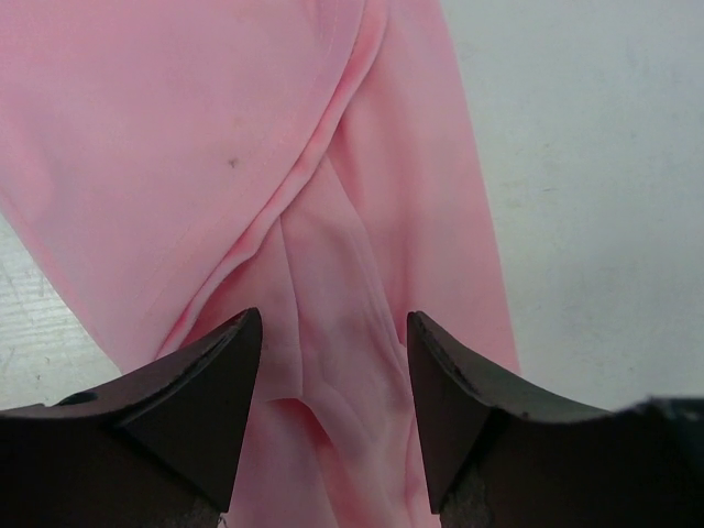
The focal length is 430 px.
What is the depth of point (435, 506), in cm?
10.4
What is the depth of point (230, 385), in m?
0.11
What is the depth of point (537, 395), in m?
0.08
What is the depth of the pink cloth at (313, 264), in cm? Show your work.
Actual size: about 19.6 cm
Edges: (40, 264), (498, 264)
Apparent size = 498 - 40 = 458 px
Distance from the camera = focal length * actual size / apparent size = 430 * 19.6 / 458 = 18.4 cm
